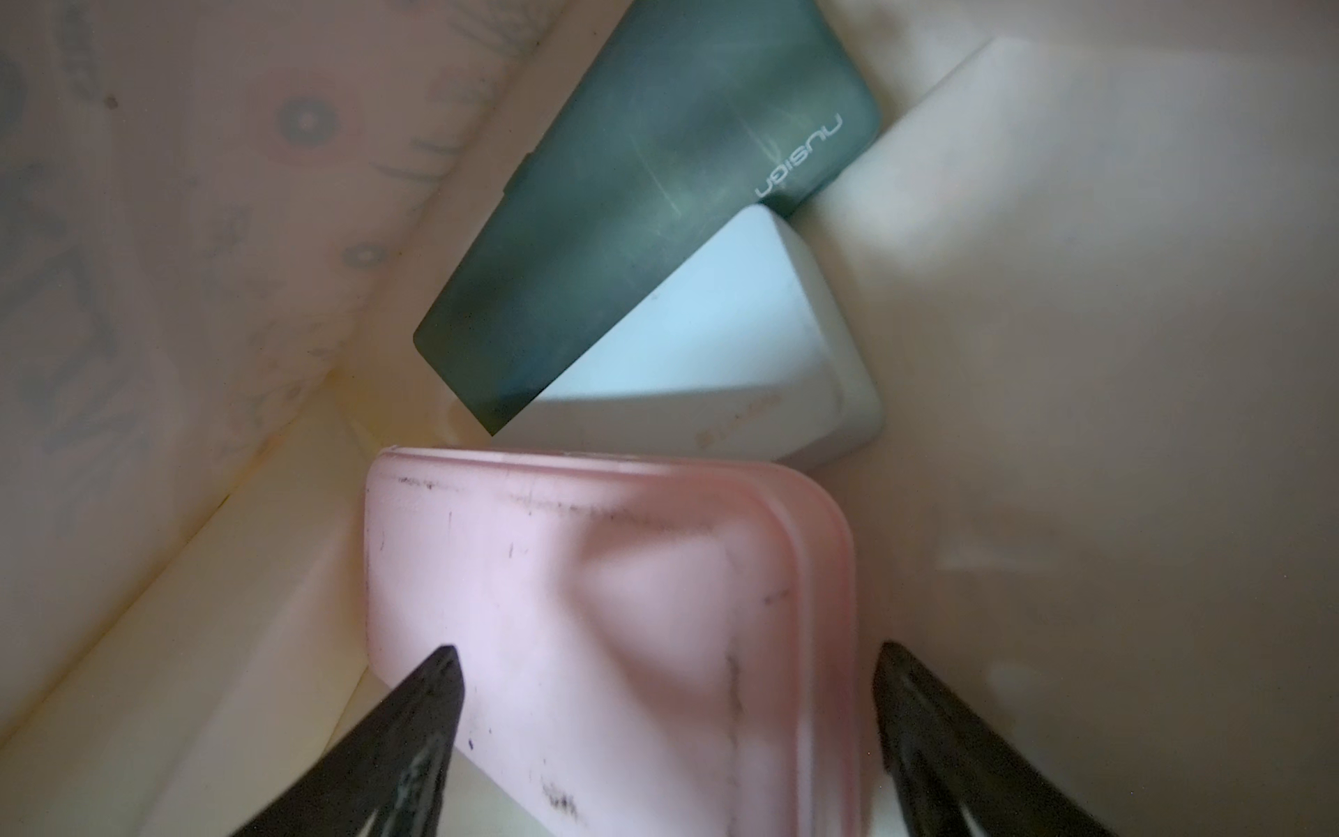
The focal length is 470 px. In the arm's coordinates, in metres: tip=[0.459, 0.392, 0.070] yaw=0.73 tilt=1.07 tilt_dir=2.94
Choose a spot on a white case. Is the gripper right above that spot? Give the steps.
White case: at (716, 347)
Where the gripper would land: (664, 676)
Gap right in the image ≈ 0.005 m
Gap up in the image ≈ 0.072 m
Image right, in the arm's axes = (cos(yaw), sin(yaw)) = (cos(0.73), sin(0.73)) = (0.745, 0.667)
Image up, in the arm's axes = (-sin(yaw), cos(yaw)) = (-0.667, 0.745)
Move = gap right × image right + gap up × image up = 0.005 × (0.745, 0.667) + 0.072 × (-0.667, 0.745) = (-0.044, 0.057) m
Goal = tip + move = (0.459, 0.392) + (-0.044, 0.057) = (0.415, 0.449) m
Length of the move = √((-0.044)² + 0.057²) = 0.072 m
Lined up (within 0.02 m)? 0.072 ≥ 0.02, so no
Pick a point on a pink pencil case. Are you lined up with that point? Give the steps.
Pink pencil case: at (595, 602)
Where the gripper would land: (664, 676)
Gap right in the image ≈ -0.008 m
Gap up in the image ≈ 0.014 m
Image right, in the arm's axes = (cos(yaw), sin(yaw)) = (cos(0.73), sin(0.73)) = (0.745, 0.667)
Image up, in the arm's axes = (-sin(yaw), cos(yaw)) = (-0.667, 0.745)
Move = gap right × image right + gap up × image up = -0.008 × (0.745, 0.667) + 0.014 × (-0.667, 0.745) = (-0.015, 0.005) m
Goal = tip + move = (0.459, 0.392) + (-0.015, 0.005) = (0.444, 0.397) m
Length of the move = √((-0.015)² + 0.005²) = 0.016 m
Lined up (within 0.02 m)? 0.016 < 0.02, so yes
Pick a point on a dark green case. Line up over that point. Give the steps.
Dark green case: at (637, 216)
Where the gripper would land: (664, 676)
Gap right in the image ≈ -0.010 m
Gap up in the image ≈ 0.110 m
Image right, in the arm's axes = (cos(yaw), sin(yaw)) = (cos(0.73), sin(0.73)) = (0.745, 0.667)
Image up, in the arm's axes = (-sin(yaw), cos(yaw)) = (-0.667, 0.745)
Move = gap right × image right + gap up × image up = -0.010 × (0.745, 0.667) + 0.110 × (-0.667, 0.745) = (-0.081, 0.075) m
Goal = tip + move = (0.459, 0.392) + (-0.081, 0.075) = (0.378, 0.467) m
Length of the move = √((-0.081)² + 0.075²) = 0.110 m
Lined up before the move (within 0.02 m)? 0.110 ≥ 0.02, so no
